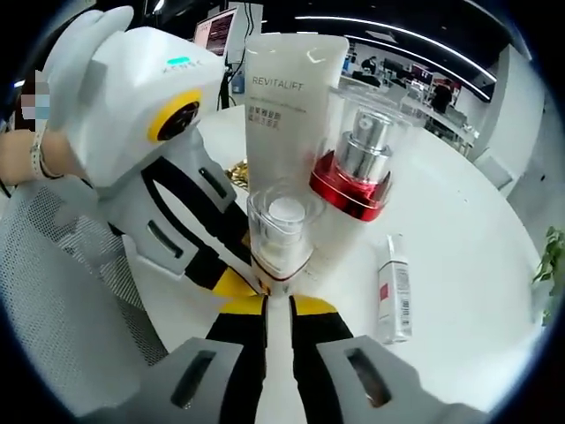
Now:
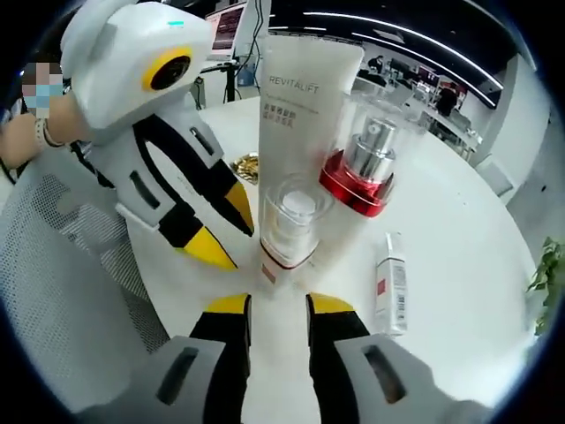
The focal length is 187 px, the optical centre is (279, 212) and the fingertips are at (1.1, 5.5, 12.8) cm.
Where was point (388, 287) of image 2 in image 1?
[391, 292]
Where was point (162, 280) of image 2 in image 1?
[161, 297]
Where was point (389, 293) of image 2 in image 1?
[393, 298]
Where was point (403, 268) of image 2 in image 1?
[406, 272]
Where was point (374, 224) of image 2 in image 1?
[373, 227]
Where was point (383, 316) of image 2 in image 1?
[387, 322]
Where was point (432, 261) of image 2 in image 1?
[435, 261]
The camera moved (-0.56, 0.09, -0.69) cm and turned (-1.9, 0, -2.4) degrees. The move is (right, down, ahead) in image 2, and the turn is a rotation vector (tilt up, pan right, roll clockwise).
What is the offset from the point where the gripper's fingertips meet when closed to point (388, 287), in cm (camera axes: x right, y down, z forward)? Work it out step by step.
In image 1: (391, 292)
Lens distortion: too large to triangulate
Estimated depth ≈ 15.3 cm
Right of the camera ≈ 10.8 cm
Down from the camera ≈ 7.5 cm
Offset = (right, down, depth) − fingertips = (10.8, 7.5, 15.3) − (1.1, 5.5, 12.8) = (9.7, 2.0, 2.5) cm
Between the fingers? no
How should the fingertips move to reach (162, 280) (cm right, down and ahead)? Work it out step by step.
In image 1: (161, 297)
Lens distortion: too large to triangulate
Estimated depth ≈ 16.1 cm
Right of the camera ≈ -12.4 cm
Down from the camera ≈ 7.2 cm
Offset = (right, down, depth) − fingertips = (-12.4, 7.2, 16.1) − (1.1, 5.5, 12.8) = (-13.5, 1.7, 3.3) cm
Between the fingers? no
